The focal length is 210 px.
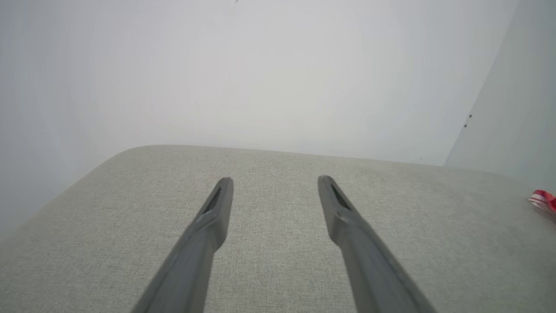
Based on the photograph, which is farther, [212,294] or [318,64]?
[318,64]

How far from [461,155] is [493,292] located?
0.716 m

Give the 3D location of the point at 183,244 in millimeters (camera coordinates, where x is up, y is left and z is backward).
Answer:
(-31, 30, -68)

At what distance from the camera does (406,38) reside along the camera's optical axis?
605 mm

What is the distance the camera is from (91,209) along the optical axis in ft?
1.029

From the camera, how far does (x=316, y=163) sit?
0.490 metres

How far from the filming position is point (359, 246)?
0.068 m

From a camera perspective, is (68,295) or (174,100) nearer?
(68,295)

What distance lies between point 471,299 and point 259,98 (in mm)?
606

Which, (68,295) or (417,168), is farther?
(417,168)

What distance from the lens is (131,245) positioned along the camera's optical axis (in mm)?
260

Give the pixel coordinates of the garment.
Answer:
[543, 201]

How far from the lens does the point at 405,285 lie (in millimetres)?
54

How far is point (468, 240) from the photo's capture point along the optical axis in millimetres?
308

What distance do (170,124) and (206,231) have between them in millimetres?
687

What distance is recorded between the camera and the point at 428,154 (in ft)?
2.570

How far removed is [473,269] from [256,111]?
588 mm

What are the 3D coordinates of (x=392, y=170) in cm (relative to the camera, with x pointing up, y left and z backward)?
(-4.8, -26.6, -49.2)
